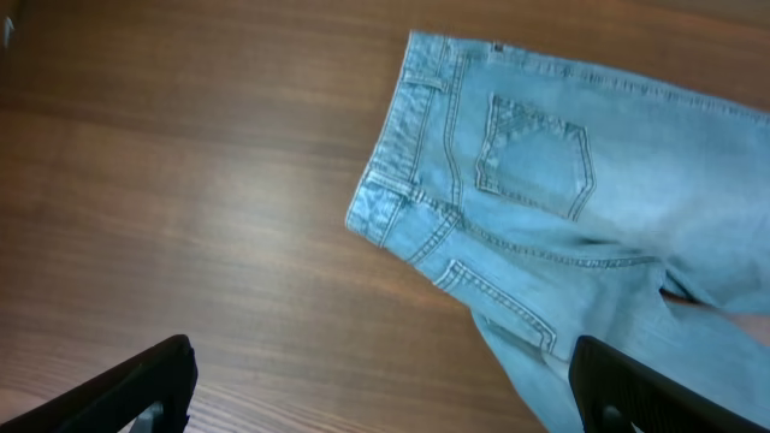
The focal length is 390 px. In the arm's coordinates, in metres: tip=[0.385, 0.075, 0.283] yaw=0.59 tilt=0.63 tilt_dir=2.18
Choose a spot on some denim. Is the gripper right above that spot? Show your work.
Denim: at (562, 190)
Where the gripper would land: (388, 303)
Offset right in the picture: about 0.179 m
Offset up in the picture: about 0.117 m
Picture right, in the arm's axes = (cos(yaw), sin(yaw)) = (cos(0.59), sin(0.59)) = (0.831, 0.556)
Picture up, in the arm's axes = (-sin(yaw), cos(yaw)) = (-0.556, 0.831)
Move = offset right * picture right + offset up * picture up = 0.179 * (0.831, 0.556) + 0.117 * (-0.556, 0.831) = (0.084, 0.197) m
Goal = tip + move = (0.385, 0.075) + (0.084, 0.197) = (0.469, 0.272) m
Length of the move = sqrt(0.084^2 + 0.197^2) = 0.214 m
Lined up (within 0.02 m)? 0.214 >= 0.02, so no
